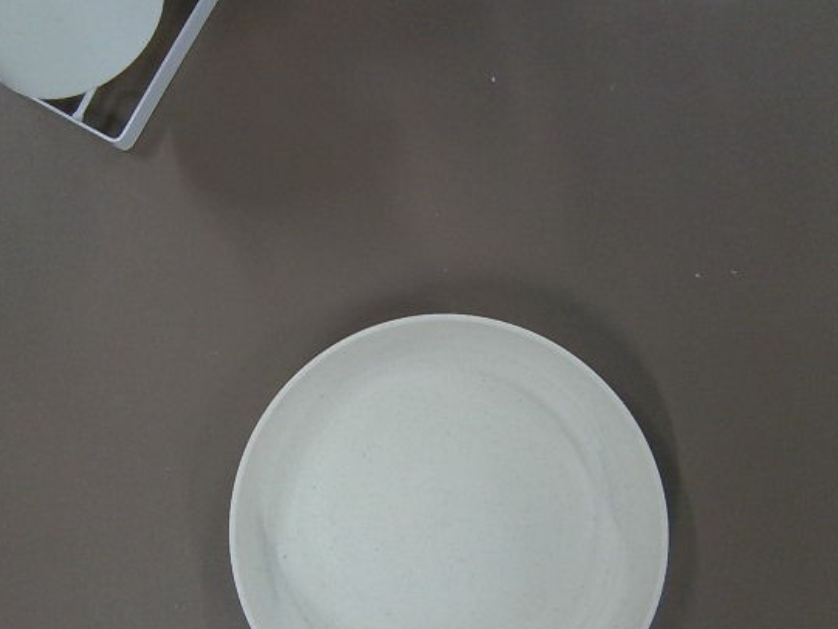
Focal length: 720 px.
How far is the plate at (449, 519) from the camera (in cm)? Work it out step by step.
Physical size: about 20.1 cm
Opposite edges: (231, 508), (665, 508)
Apparent size = 665 - 231 = 434 px
Depth = focal length * physical size / apparent size = 720 * 20.1 / 434 = 33.3 cm
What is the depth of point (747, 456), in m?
0.356
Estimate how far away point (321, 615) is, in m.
0.352
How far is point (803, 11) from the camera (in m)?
0.367
